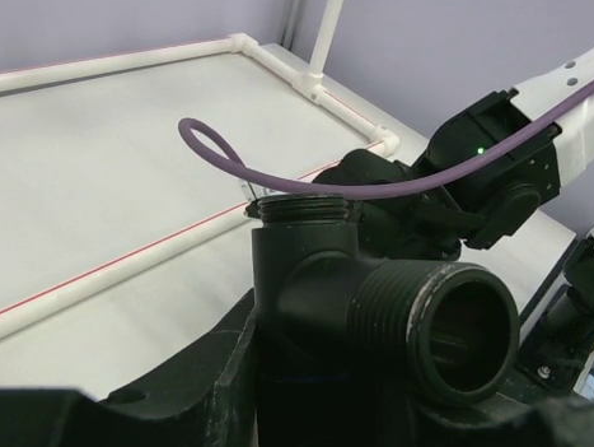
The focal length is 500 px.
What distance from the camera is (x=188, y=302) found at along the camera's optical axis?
20.33 inches

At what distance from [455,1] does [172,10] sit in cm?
48.9

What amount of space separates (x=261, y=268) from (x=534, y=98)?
293 mm

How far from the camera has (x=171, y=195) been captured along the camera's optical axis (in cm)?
63.6

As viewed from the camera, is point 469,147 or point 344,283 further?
point 469,147

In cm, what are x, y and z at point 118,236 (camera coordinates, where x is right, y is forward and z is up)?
(-20.1, 56.4, -1.5)

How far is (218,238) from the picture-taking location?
1.952 ft

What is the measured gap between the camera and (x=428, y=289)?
0.08 metres

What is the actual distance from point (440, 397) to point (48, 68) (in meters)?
0.82

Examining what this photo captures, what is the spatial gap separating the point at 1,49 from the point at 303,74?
476mm

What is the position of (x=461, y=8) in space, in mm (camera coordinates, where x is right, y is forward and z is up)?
(280, 850, 367)

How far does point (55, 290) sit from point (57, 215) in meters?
0.13

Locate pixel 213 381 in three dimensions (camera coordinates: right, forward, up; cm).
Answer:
(-1.3, 7.8, -2.5)

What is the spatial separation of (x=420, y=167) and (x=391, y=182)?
44mm

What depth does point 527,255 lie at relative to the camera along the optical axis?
0.73 meters

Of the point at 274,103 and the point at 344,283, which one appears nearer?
the point at 344,283

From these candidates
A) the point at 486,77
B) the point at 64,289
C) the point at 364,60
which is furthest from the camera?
the point at 364,60

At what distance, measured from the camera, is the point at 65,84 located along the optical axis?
764mm

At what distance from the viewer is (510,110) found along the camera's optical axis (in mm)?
337

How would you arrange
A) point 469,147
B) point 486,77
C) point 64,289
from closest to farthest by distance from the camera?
1. point 469,147
2. point 64,289
3. point 486,77

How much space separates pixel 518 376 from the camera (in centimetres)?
54.6

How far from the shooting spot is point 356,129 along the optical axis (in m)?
0.87

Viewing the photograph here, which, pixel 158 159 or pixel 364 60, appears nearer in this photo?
pixel 158 159
